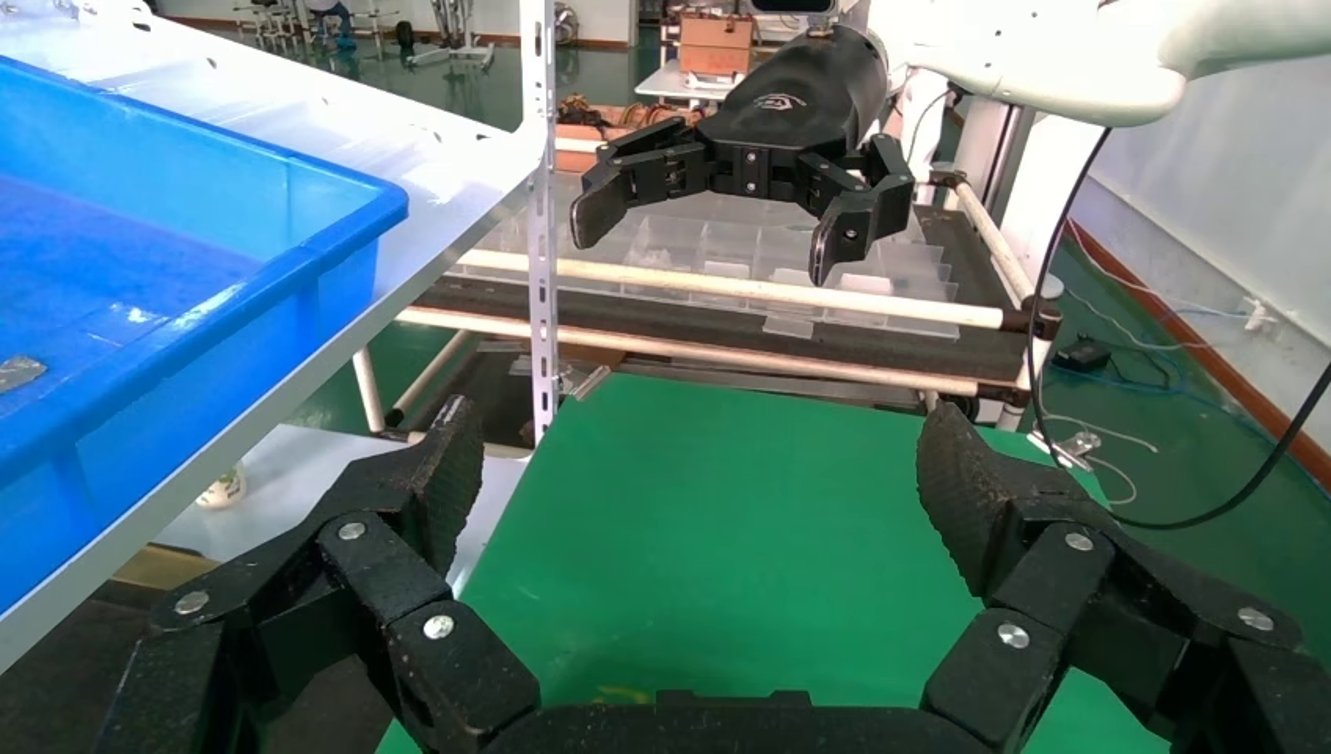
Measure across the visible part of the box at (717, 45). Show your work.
True size ≈ 27.1 cm
Edge pixels: (680, 44), (750, 46)
Apparent size = √((750 - 680)² + (46 - 44)²) = 70 px
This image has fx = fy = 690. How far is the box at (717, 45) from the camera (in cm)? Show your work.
Depth = focal length × true size / apparent size = 690 × 27.1 / 70 = 267.1 cm
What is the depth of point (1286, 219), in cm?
228.3
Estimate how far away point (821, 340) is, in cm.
100.9
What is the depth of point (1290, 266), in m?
2.25
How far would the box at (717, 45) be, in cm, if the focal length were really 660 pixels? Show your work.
Depth = focal length × true size / apparent size = 660 × 27.1 / 70 = 255.5 cm
